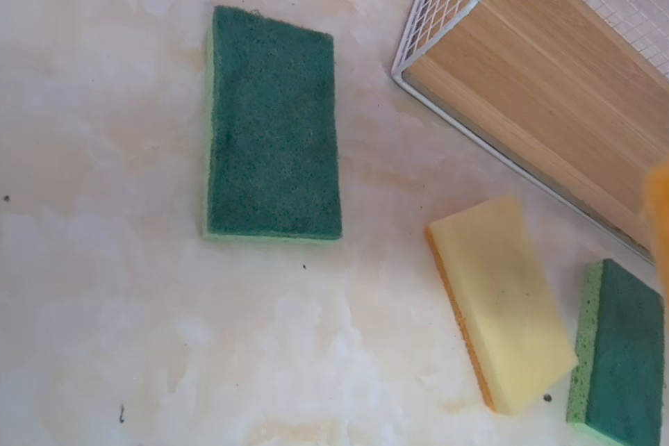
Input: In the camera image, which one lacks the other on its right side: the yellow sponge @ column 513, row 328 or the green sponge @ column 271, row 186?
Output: the yellow sponge
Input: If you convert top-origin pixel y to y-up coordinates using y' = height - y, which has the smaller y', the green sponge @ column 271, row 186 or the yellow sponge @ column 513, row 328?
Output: the yellow sponge
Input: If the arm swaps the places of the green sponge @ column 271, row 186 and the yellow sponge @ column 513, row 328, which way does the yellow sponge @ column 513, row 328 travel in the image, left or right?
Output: left
